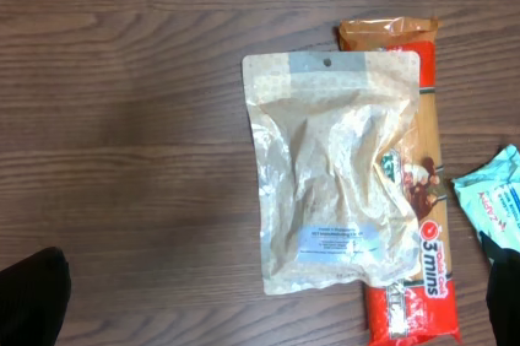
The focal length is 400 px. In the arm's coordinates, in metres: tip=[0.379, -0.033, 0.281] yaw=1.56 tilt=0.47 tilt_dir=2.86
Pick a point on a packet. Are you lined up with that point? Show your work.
Packet: at (332, 99)
Spot straight below the gripper: (231, 162)
Gap right in the image ≈ 0.087 m
Gap up in the image ≈ 0.060 m
Image right, in the arm's axes = (cos(yaw), sin(yaw)) = (cos(1.56), sin(1.56)) = (0.011, 1.000)
Image up, in the arm's axes = (-sin(yaw), cos(yaw)) = (-1.000, 0.011)
Move = gap right · image right + gap up · image up = 0.087 · (0.011, 1.000) + 0.060 · (-1.000, 0.011) = (-0.059, 0.088) m
New position = tip + move = (0.379, -0.033) + (-0.059, 0.088) = (0.320, 0.055) m
Length of the move = √((-0.059)² + 0.088²) = 0.106 m
Lined up (within 0.02 m)? 0.106 ≥ 0.02, so no
